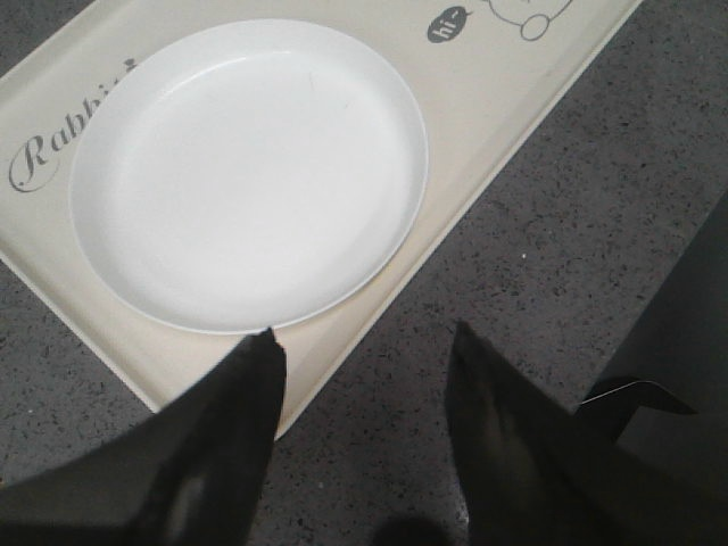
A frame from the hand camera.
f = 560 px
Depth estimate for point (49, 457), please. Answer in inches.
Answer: 10.1
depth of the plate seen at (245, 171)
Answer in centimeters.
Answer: 30.5
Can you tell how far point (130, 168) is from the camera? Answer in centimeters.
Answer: 31.0
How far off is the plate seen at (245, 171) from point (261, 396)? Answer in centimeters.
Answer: 21.7
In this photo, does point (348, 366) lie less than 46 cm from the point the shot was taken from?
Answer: Yep.
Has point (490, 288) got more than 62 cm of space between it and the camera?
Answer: Nope.
